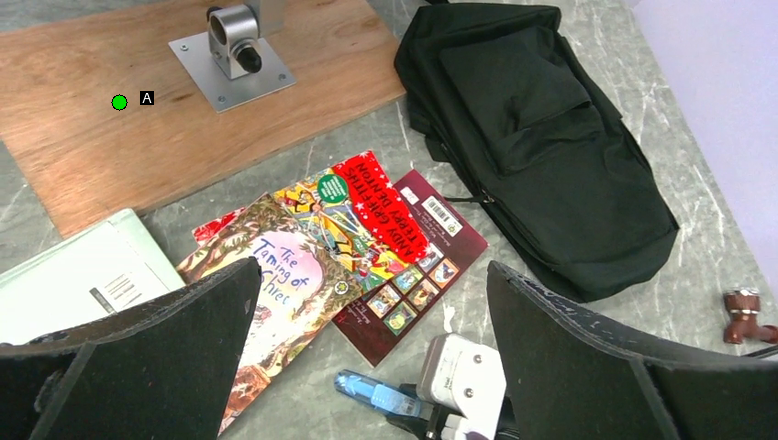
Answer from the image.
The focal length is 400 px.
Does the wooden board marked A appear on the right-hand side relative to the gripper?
No.
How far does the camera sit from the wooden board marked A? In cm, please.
38.5 centimeters.
